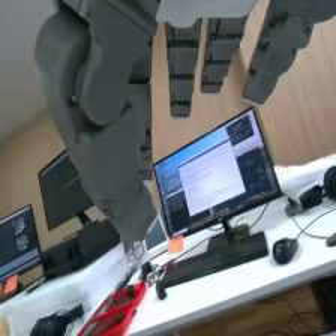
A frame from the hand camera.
From where the camera stands, is the mouse at (285, 251) or the keyboard at (213, 263) closer? Answer in JSON.
Answer:
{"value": "mouse"}
Work out how long the lit monitor at (206, 180) is. (in centimetres) Answer in JSON.
Answer:
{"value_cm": 52.7}
